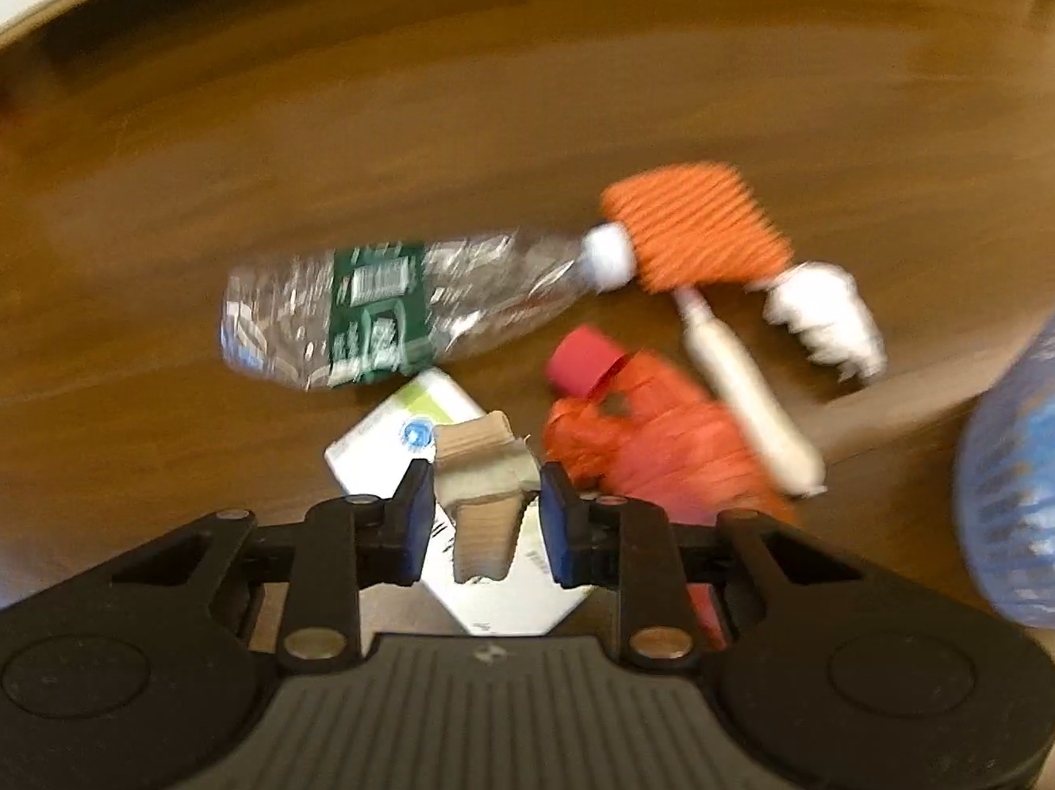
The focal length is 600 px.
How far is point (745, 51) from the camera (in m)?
0.433
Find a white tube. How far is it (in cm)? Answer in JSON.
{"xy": [742, 392], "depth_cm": 28.1}
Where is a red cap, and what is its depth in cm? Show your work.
Pixel: (580, 360)
Edge pixels: (556, 387), (608, 338)
Size in pixels = sqrt((608 - 556)^2 + (387 - 338)^2) = 71 px
Actual size: about 3.4 cm
Distance from the camera = focal length * actual size / size in pixels = 600 * 3.4 / 71 = 28.7 cm
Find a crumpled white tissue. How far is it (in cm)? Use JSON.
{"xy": [822, 318], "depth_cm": 27.8}
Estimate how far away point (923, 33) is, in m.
0.450
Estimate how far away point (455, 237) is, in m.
0.362
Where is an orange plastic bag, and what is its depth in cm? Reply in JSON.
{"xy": [657, 460], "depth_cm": 23.0}
